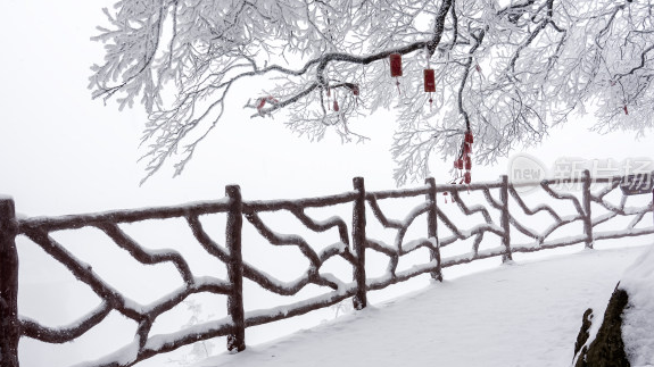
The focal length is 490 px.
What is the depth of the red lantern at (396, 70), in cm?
446.5
